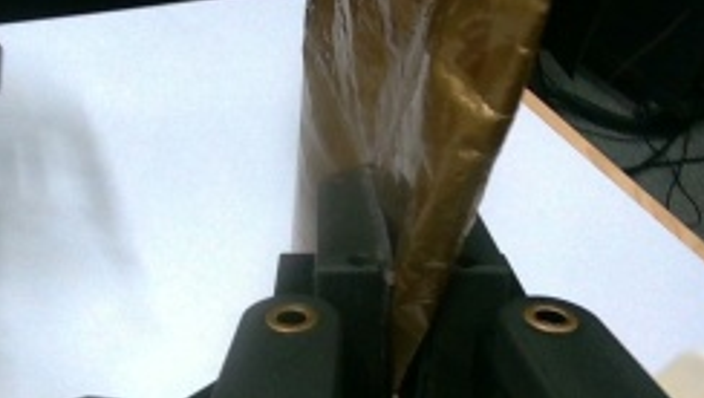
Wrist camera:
Question: please estimate depth for the packet near 422,64
(Unit: cm)
Answer: 7.0 cm

Question: please estimate depth for the spot at pixel 102,272
(Unit: cm)
Answer: 38.8 cm

Question: please estimate depth for the spot at pixel 630,59
(Unit: cm)
Answer: 159.0 cm

Question: please estimate depth for the spot at pixel 598,183
(Unit: cm)
Answer: 51.1 cm

Question: please estimate depth for the spot at pixel 62,160
(Unit: cm)
Answer: 45.7 cm

Question: please estimate depth for the spot at pixel 7,47
(Unit: cm)
Answer: 55.6 cm

